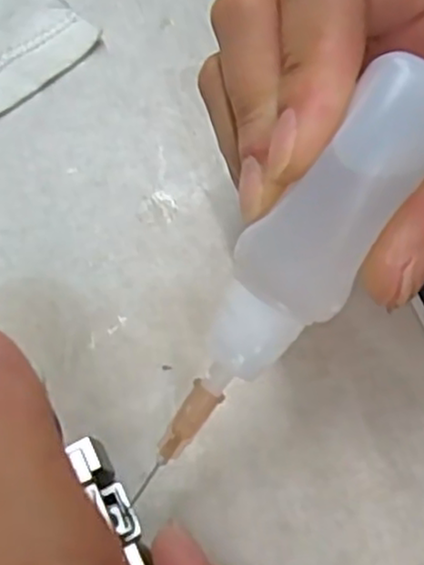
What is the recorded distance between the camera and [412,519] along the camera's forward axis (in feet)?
0.51

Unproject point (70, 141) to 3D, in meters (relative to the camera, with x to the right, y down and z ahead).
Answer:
(-0.043, -0.042, 0.206)

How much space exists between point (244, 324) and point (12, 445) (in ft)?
0.20

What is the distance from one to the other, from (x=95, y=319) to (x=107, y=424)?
0.03 meters

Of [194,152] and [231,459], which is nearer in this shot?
[231,459]

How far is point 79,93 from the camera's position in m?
0.21

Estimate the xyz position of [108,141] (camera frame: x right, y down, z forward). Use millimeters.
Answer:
(-31, -42, 206)

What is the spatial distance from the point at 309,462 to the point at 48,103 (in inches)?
5.06

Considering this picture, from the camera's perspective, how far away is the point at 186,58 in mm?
221

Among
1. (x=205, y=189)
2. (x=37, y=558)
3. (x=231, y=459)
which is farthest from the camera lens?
(x=205, y=189)

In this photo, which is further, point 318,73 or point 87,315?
point 87,315

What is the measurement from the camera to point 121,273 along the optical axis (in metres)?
0.18

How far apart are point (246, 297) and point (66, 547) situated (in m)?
0.07

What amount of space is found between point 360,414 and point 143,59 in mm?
128

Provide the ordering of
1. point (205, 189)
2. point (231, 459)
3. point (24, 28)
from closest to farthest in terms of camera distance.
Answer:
point (231, 459), point (205, 189), point (24, 28)

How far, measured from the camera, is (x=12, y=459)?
0.08 metres

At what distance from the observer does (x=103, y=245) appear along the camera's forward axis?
0.19 metres

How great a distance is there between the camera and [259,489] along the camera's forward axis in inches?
6.26

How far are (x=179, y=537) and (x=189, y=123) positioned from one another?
0.12 metres

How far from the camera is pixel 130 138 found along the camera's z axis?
0.677ft

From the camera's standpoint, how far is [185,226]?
0.19 meters

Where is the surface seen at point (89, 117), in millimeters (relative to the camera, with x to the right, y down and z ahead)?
(-38, -51, 210)

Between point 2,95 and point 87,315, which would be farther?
point 2,95
